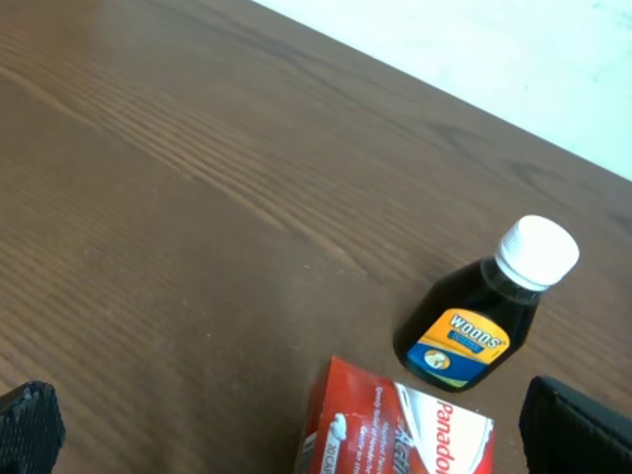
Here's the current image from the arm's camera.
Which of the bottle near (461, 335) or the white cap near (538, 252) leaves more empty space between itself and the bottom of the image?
the white cap
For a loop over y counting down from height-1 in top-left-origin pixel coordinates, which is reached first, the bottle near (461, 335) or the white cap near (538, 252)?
the bottle
